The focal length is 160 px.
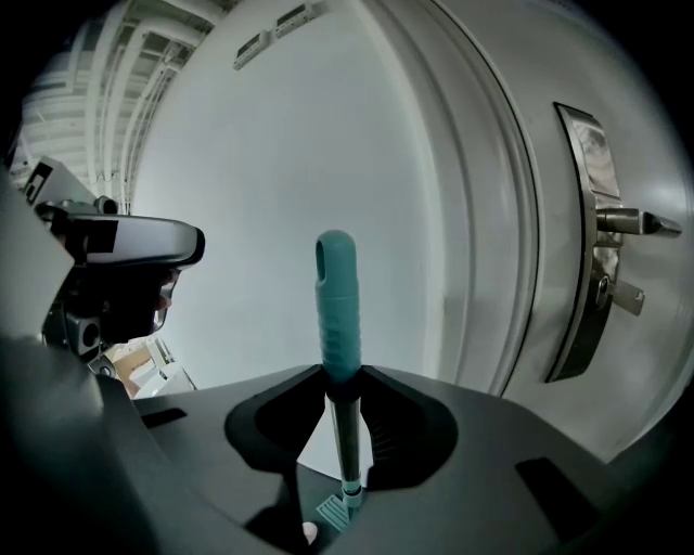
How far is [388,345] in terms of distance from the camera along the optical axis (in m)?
0.187

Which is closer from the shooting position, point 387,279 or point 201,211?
point 387,279

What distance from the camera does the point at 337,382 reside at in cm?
8.8

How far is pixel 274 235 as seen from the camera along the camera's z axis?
0.209m

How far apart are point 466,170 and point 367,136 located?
0.104 m

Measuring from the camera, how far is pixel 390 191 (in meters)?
0.145

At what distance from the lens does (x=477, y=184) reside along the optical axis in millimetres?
96

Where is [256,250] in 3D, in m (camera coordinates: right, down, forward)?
(-0.137, -0.042, 0.228)

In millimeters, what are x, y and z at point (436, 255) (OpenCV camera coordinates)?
(79, -21, 134)

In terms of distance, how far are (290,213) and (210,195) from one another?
217 millimetres

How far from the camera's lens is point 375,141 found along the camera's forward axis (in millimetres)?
135

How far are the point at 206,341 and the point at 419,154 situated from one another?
18.66 inches

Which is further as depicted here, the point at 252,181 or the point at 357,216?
the point at 252,181

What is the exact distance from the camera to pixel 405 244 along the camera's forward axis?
0.504ft

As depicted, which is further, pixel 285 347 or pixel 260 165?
pixel 285 347

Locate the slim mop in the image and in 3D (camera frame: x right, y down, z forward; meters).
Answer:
(337, 315), at (-0.005, 0.019, 0.083)

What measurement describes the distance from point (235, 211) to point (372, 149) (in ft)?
0.742

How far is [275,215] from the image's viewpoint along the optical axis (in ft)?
0.656
